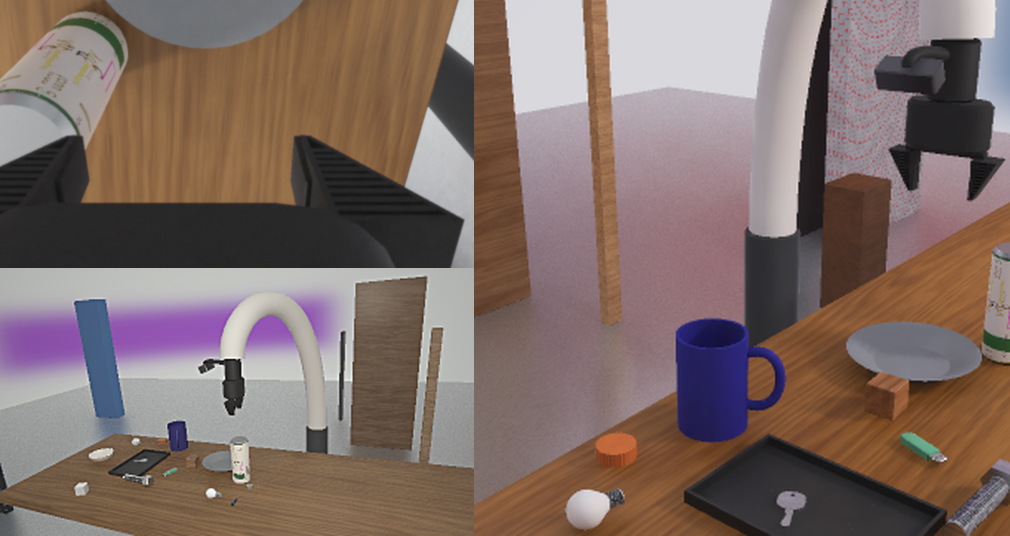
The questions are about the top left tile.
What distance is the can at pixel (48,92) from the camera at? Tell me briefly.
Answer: Close to 213 millimeters.
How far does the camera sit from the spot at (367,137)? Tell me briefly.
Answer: Maybe 373 millimeters.
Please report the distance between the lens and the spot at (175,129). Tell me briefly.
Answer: Around 365 millimeters.
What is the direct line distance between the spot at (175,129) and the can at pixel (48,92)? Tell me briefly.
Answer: roughly 157 millimeters
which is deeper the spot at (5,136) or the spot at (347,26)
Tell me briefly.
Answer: The spot at (347,26) sits farther back.
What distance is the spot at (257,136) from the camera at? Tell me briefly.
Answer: Estimated at 370 millimeters.
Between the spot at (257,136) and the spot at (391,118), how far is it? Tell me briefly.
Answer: approx 101 millimeters
